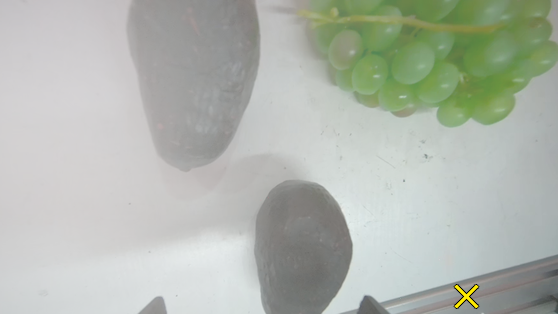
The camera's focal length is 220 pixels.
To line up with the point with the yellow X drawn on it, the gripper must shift right.
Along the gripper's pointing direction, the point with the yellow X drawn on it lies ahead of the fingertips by 8.0 cm.
